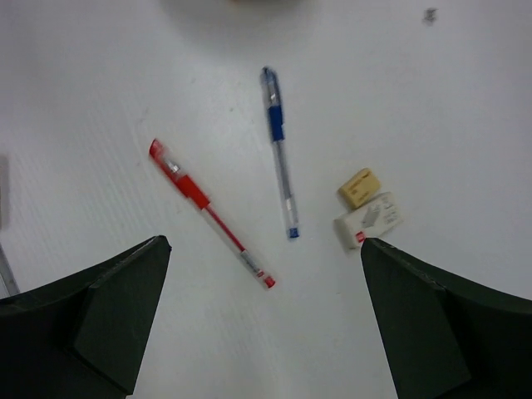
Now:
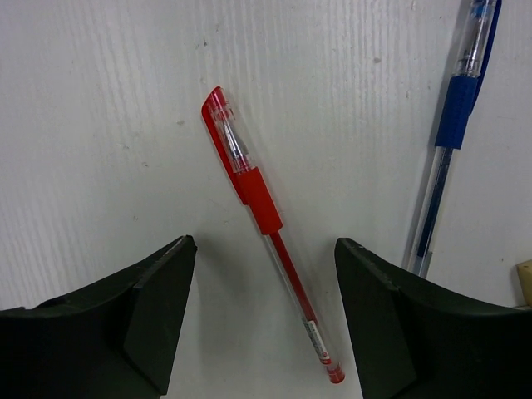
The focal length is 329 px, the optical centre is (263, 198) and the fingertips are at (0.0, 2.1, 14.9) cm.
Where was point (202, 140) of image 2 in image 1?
[152, 169]
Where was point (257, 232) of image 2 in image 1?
[197, 211]
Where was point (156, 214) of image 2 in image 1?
[135, 219]
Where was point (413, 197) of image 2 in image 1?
[273, 169]
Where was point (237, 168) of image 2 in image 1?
[176, 178]
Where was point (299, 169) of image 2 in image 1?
[210, 170]
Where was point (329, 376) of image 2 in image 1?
[265, 284]
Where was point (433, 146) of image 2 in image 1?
[272, 142]
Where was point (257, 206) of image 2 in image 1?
[193, 195]
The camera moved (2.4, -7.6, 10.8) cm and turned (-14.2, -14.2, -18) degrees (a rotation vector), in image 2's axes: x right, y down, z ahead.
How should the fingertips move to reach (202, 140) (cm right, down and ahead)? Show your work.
Match in image 1: (152, 169)
Lens distortion: small
Without the rotation = (152, 169) rotated by (14.2, 14.2, 18) degrees = (260, 66)
Shift in y = 66 - 140 = -74 px
Pixels from centre = 66 - 198 = -132 px
Depth = (focal length * move down - pixels from centre * move ahead) / shift = (329 * (-7.6) - (-132) * 10.8) / (-74) = (-2500.4 - (-1425.6)) / (-74) = -1074.8 / (-74) = 14.5 cm
Right of the camera = (x - centre x) * depth / focal length = (202 - 263) * 14.5 / 329 = -2.7 cm
Down from the camera = (y - centre y) * depth / focal length = (140 - 198) * 14.5 / 329 = -2.6 cm
Offset = (right, down, depth) - fingertips = (-2.7, -2.6, 14.5) - (0.0, 2.1, 14.9) = (-2.7, -4.7, -0.4) cm
Is that point where the fingertips would close? no
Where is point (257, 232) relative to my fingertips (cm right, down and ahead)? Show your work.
Match in image 1: (197, 211)
Lens distortion: small
Without the rotation = (197, 211) rotated by (14.2, 14.2, 18) degrees = (290, 121)
Shift in y = 121 - 232 = -111 px
Pixels from centre = 121 - 198 = -77 px
Depth = (focal length * move down - pixels from centre * move ahead) / shift = (329 * (-7.6) - (-77) * 10.8) / (-111) = (-2500.4 - (-831.6)) / (-111) = -1668.8 / (-111) = 15.0 cm
Right of the camera = (x - centre x) * depth / focal length = (257 - 263) * 15.0 / 329 = -0.3 cm
Down from the camera = (y - centre y) * depth / focal length = (232 - 198) * 15.0 / 329 = 1.6 cm
Offset = (right, down, depth) - fingertips = (-0.3, 1.6, 15.0) - (0.0, 2.1, 14.9) = (-0.3, -0.5, 0.1) cm
Is that point where the fingertips would close? yes
